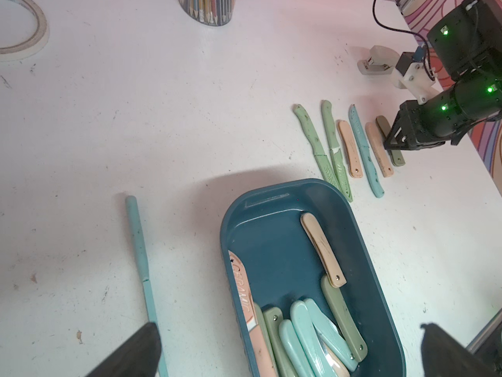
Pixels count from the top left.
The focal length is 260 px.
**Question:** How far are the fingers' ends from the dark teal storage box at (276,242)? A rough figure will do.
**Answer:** 0.24 m

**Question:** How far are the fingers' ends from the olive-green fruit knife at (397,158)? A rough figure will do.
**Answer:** 0.44 m

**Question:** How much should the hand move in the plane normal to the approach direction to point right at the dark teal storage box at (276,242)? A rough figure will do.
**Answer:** left: 0.01 m / down: 0.12 m

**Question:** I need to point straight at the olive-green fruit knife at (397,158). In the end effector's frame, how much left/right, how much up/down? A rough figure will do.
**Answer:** right: 0.20 m / down: 0.08 m

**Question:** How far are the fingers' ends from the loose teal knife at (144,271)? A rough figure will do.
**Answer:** 0.22 m

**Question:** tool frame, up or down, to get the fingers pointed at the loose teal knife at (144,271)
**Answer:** down

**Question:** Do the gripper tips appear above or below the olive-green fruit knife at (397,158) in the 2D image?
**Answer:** below

